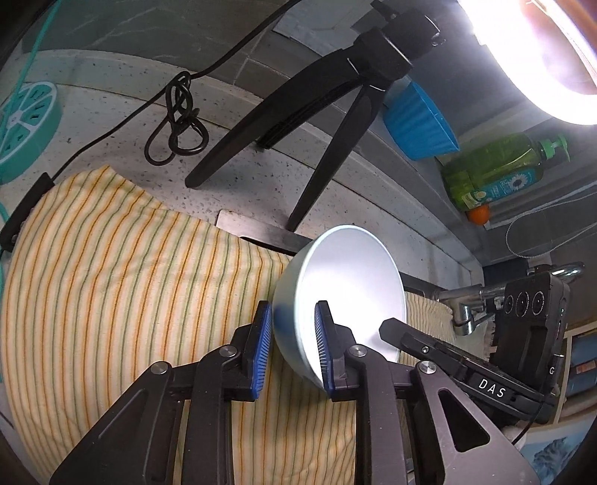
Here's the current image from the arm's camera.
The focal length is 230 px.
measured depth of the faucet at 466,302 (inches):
12
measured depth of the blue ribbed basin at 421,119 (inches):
8
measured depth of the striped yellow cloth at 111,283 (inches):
4
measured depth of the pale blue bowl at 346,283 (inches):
7
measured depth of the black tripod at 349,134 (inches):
5
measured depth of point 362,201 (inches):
12
